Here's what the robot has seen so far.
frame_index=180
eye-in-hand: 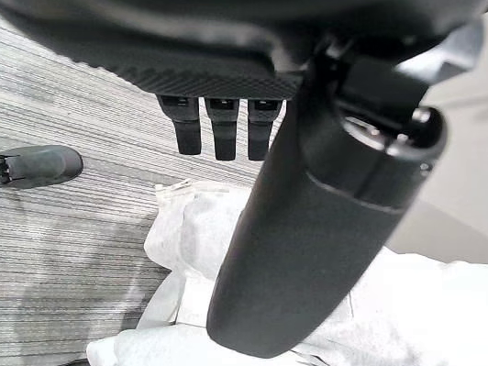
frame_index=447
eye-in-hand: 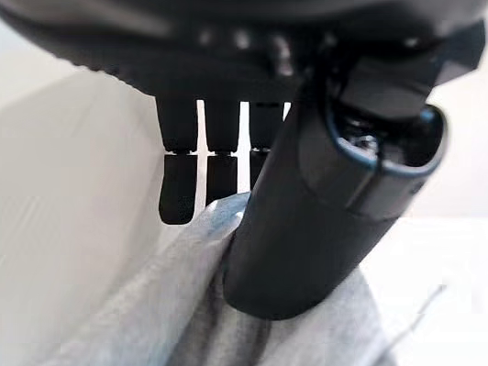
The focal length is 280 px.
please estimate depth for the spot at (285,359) 3.0 inches.
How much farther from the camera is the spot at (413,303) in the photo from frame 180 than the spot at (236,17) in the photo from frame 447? 6.1 inches.
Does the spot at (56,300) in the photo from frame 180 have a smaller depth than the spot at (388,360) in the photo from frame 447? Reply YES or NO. NO.
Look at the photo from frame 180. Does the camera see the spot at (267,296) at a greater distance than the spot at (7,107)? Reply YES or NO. NO.
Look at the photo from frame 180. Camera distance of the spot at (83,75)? 22.5 inches.
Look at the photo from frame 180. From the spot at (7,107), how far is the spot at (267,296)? 25.2 inches.
